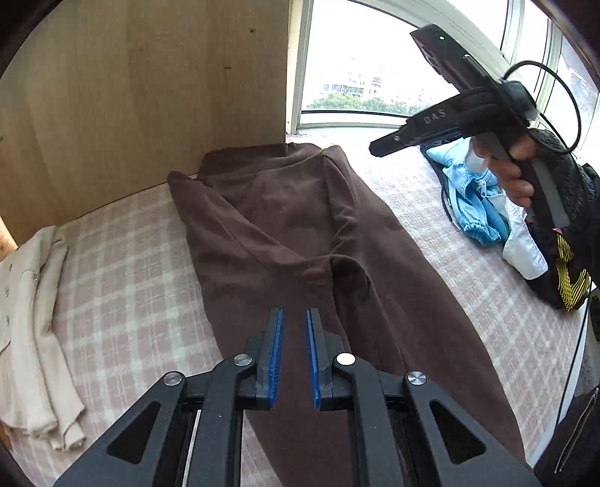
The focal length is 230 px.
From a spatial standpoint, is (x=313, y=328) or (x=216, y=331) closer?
(x=313, y=328)

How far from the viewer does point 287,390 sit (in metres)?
0.142

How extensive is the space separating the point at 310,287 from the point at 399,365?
95 millimetres

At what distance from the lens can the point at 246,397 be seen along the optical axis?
6.1 centimetres

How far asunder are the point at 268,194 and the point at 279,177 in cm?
3.7

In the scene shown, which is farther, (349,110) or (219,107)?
(349,110)

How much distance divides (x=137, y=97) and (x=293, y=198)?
10.08 inches

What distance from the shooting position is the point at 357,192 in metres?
0.266

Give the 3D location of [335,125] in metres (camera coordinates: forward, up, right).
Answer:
(0.440, 0.280, 0.084)

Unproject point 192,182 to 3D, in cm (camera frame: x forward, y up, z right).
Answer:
(24.3, 8.4, -12.3)

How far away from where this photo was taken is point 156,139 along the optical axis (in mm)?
249

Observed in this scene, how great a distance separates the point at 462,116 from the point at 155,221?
338 mm

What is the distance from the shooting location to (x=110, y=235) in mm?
231

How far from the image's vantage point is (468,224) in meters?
0.264

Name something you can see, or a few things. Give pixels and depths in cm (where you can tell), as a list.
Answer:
- pink plaid tablecloth (124, 292): 18.9 cm
- wooden panel (143, 94): 19.4 cm
- folded cream cardigan (30, 318)
- long brown garment (308, 240): 23.3 cm

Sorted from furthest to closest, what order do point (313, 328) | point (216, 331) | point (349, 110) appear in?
1. point (349, 110)
2. point (216, 331)
3. point (313, 328)

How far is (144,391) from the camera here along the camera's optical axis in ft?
0.453

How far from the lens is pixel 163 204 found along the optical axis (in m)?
0.266
